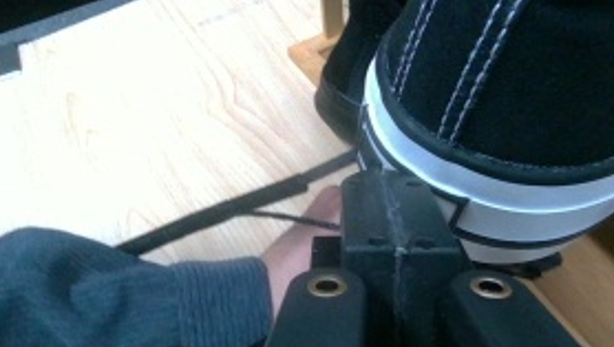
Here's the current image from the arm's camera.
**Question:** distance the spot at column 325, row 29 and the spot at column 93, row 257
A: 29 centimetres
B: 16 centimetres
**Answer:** A

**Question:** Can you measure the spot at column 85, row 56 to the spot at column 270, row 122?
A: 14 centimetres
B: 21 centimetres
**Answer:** B

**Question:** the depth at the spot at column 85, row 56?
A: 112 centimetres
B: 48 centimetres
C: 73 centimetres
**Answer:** B

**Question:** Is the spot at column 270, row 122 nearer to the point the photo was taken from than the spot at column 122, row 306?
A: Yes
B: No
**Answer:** B

